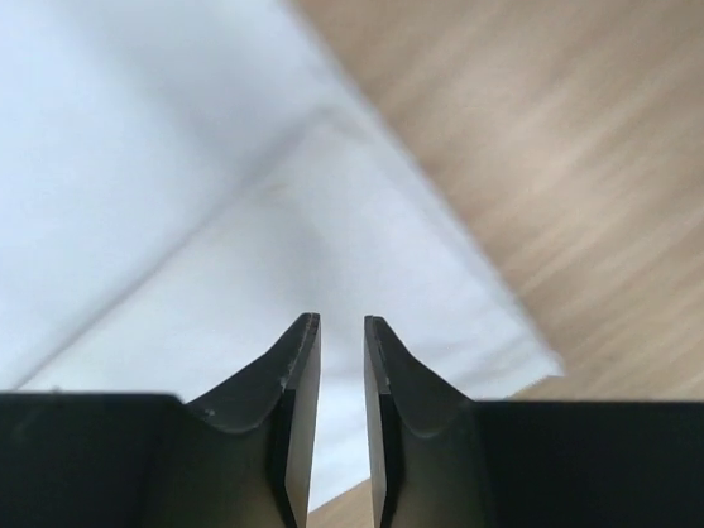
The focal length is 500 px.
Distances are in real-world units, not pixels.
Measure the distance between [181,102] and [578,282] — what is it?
0.175 metres

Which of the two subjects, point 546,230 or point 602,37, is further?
point 546,230

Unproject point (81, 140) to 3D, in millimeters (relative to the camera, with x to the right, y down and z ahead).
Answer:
(-108, -49, 196)

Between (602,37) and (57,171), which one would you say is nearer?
(602,37)

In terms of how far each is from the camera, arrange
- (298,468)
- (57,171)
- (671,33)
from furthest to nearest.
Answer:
(57,171), (671,33), (298,468)

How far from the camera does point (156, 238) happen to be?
8.17 inches

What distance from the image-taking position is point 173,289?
214 mm

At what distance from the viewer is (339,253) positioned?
20.6 cm

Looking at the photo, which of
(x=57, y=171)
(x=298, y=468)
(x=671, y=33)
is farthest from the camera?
(x=57, y=171)

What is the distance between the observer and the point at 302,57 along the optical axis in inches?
7.22

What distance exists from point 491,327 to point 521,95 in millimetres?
95

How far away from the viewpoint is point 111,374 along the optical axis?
229mm

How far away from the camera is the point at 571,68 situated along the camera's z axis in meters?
0.180

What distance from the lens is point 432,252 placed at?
0.668 feet

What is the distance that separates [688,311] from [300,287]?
0.163 metres

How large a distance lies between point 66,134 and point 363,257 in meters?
0.129

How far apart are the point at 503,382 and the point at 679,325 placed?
0.077 m

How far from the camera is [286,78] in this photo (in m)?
0.186

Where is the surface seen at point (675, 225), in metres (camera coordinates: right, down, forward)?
(0.128, -0.015, 0.195)

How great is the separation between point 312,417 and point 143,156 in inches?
5.10

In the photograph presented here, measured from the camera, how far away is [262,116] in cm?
19.0

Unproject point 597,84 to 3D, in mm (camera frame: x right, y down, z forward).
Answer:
(90, -66, 181)

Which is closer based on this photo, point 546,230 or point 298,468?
point 298,468
